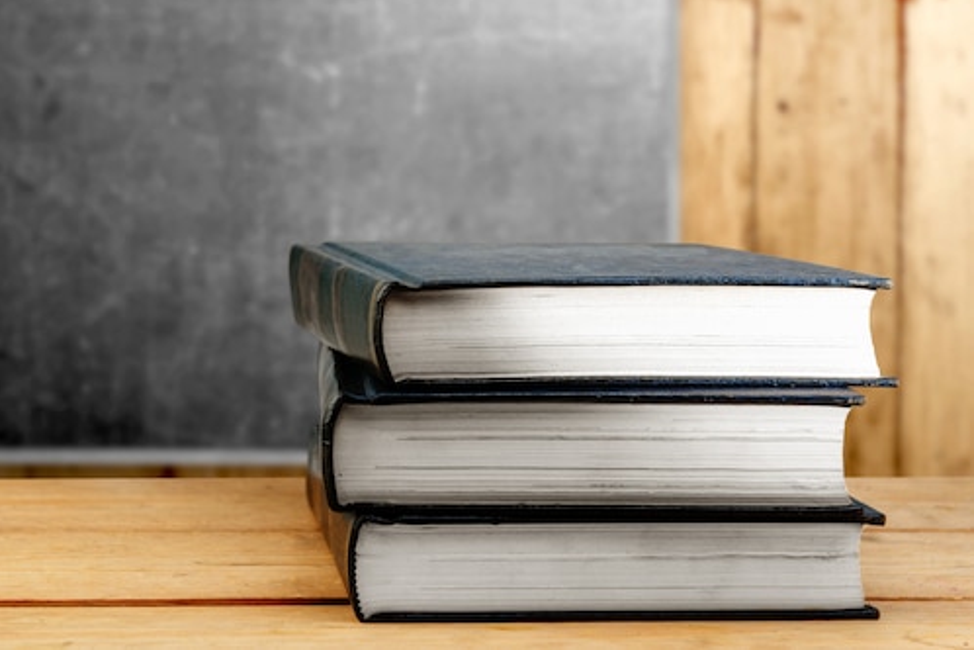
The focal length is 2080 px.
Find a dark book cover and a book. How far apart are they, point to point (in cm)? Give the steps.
Dark book cover: pixel (454, 265), depth ≈ 67.0 cm
Book: pixel (583, 314), depth ≈ 63.8 cm
Gap in the image plane ≈ 4.1 cm
Depth gap = 67.0 − 63.8 = 3.2 cm
Distance = √(gap in the image plane² + depth gap²) = √(4.1² + 3.2²) = 5.2 cm
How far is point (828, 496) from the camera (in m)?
0.649
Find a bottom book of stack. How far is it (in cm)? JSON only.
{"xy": [601, 560], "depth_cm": 64.1}
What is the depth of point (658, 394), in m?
0.637
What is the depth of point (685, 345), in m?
0.641
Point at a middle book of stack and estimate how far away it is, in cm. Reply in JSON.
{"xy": [589, 431], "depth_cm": 64.1}
